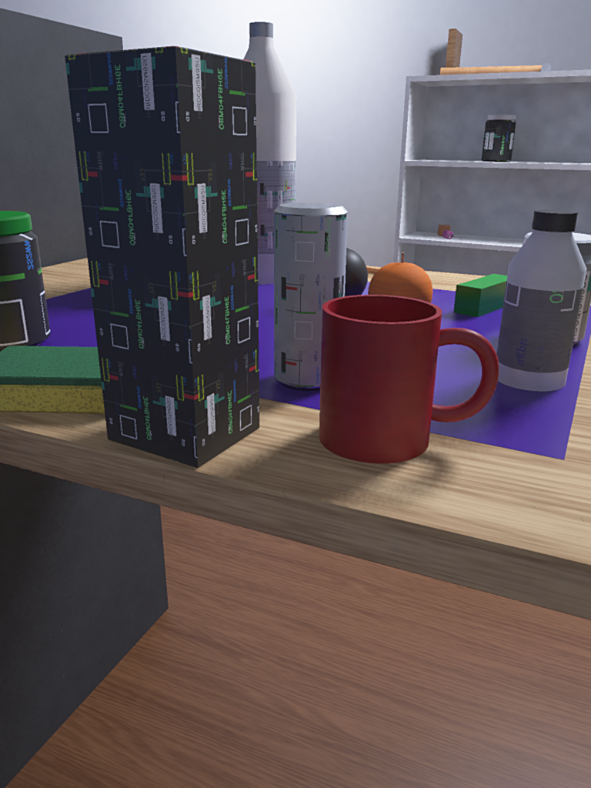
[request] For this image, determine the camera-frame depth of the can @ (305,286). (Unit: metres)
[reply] About 0.441 m from the camera.
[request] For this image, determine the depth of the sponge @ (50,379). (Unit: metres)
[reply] About 0.421 m from the camera.
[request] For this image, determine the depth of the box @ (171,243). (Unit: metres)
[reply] About 0.317 m from the camera.
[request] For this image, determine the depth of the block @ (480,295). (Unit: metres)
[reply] About 0.676 m from the camera.
